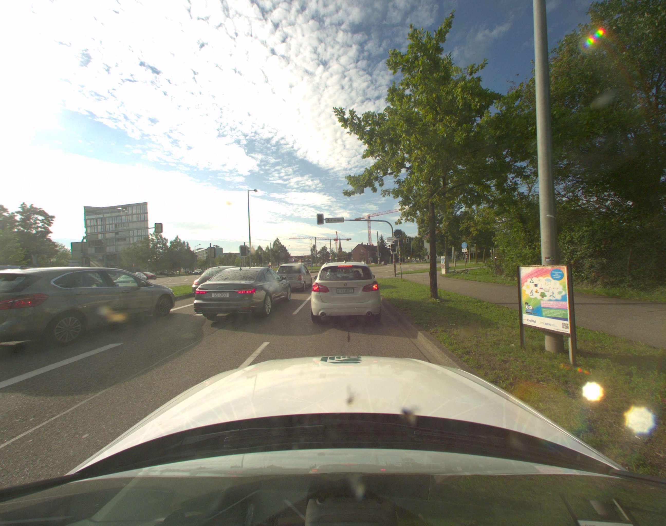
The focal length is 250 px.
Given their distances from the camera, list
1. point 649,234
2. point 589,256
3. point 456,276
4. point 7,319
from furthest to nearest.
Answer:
point 456,276, point 589,256, point 649,234, point 7,319

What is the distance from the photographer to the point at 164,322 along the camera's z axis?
22.3 ft

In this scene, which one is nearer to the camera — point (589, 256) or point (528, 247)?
point (589, 256)

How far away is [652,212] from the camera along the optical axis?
6.78 metres

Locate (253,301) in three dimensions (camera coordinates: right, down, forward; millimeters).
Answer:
(-2214, 1024, 6537)

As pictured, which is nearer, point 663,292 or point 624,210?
point 663,292

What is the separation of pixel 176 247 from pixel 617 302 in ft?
297

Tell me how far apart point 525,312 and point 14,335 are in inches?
333

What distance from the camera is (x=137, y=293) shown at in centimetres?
670

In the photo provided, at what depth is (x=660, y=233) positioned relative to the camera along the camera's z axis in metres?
6.39

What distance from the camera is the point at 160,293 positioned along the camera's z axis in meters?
7.45

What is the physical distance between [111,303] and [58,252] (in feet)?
220

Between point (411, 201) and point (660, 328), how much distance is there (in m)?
6.75

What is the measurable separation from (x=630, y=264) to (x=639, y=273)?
0.42 meters

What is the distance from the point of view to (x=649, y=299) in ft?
20.2

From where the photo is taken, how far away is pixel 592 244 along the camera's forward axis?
7977mm

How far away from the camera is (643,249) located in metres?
6.74

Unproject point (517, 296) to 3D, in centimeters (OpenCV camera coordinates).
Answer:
(268, 51, 372)

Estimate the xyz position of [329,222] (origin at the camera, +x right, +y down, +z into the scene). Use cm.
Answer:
(-77, -366, 2362)

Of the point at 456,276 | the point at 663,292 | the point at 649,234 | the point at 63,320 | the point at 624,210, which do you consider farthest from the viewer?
the point at 456,276

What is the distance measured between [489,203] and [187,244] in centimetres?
8877

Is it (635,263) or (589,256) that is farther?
(589,256)

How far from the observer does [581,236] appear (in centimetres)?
834
